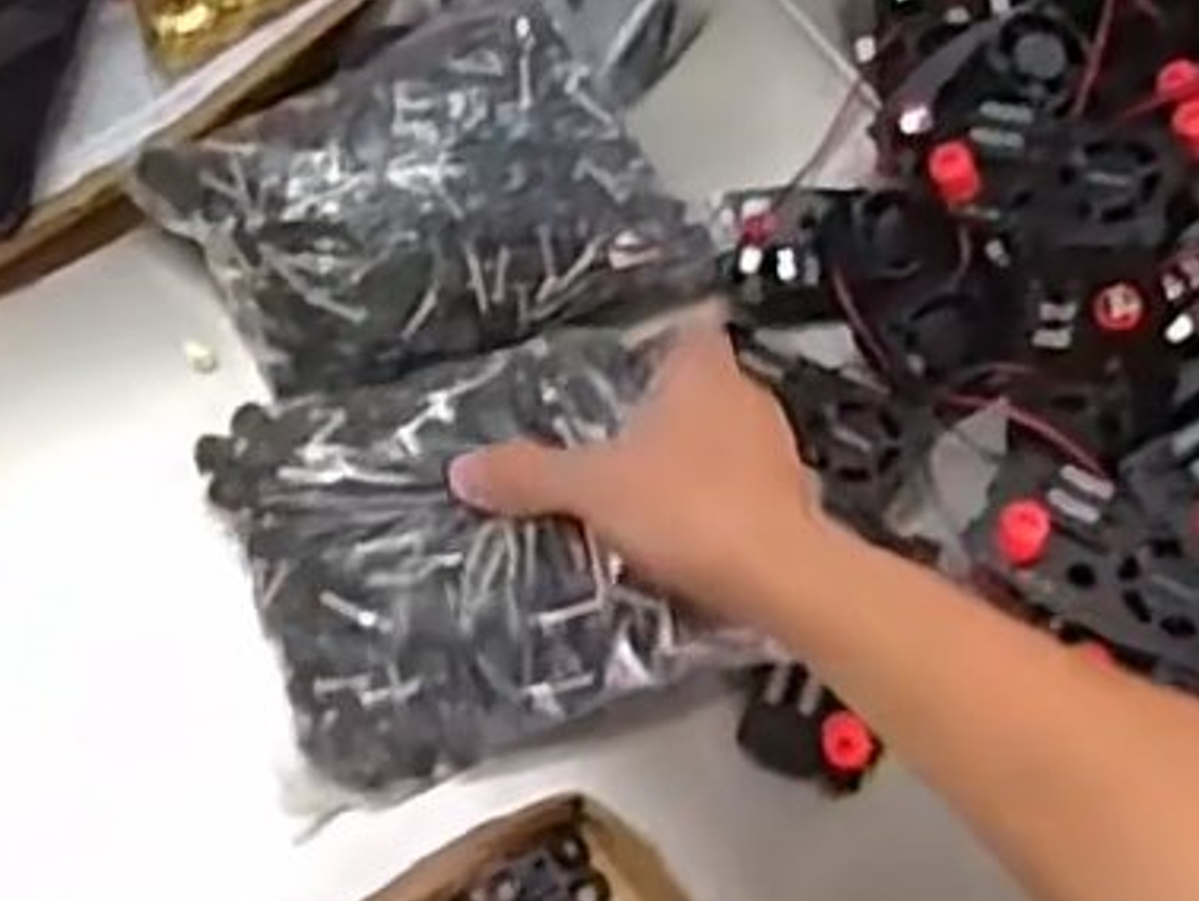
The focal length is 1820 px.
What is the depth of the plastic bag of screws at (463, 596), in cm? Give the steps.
Edges: (200, 482), (661, 342)
Real span ≈ 17.8 cm
Span in the image = √((661 − 200)² + (482 − 342)²) = 482 px
Depth = focal length × real span ÷ span in the image = 1820 × 17.8 ÷ 482 = 67.2 cm
